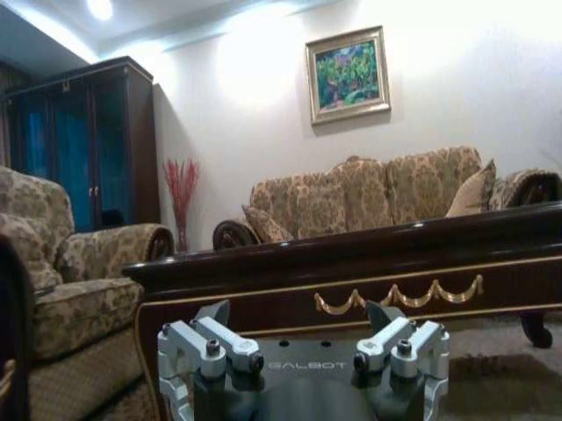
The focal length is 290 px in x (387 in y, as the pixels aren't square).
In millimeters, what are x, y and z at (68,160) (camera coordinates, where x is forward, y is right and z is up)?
(3020, -2312, 440)

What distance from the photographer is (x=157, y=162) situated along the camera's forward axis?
3.226m

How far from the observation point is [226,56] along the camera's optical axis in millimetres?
3145

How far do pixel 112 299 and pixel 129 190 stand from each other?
1.838 meters

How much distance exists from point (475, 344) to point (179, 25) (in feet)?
11.537

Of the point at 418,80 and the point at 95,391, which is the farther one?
the point at 418,80

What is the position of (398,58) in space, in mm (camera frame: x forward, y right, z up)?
(2799, 1128, 1161)

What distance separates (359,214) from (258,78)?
155.8 centimetres

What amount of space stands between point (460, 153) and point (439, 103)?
52.9 centimetres

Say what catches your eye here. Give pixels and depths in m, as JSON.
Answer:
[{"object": "table", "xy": [369, 264], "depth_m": 0.808}]

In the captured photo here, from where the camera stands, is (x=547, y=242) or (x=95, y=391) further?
(x=95, y=391)

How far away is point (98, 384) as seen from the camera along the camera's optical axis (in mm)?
1251

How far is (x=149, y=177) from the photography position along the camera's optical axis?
3.075m

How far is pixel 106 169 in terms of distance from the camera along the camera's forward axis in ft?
9.607

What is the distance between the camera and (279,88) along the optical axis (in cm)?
301.3

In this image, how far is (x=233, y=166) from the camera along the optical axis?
3.071 meters

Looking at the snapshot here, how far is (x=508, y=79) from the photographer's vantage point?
2.599 meters

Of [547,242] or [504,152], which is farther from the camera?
[504,152]
